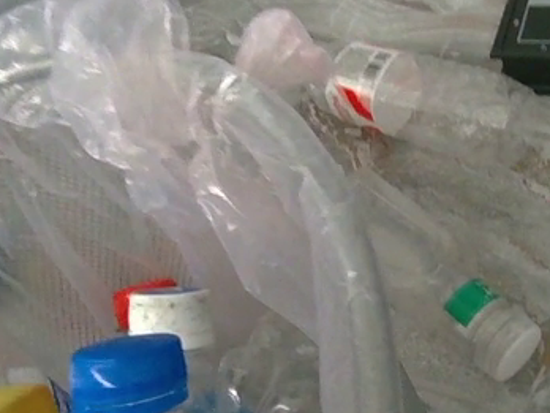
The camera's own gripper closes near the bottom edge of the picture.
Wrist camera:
forward gap from fingertips along the gripper's axis to the blue cap at 130,382 - 0.05 metres
L/R of the blue cap at 130,382 w.r.t. gripper - Left
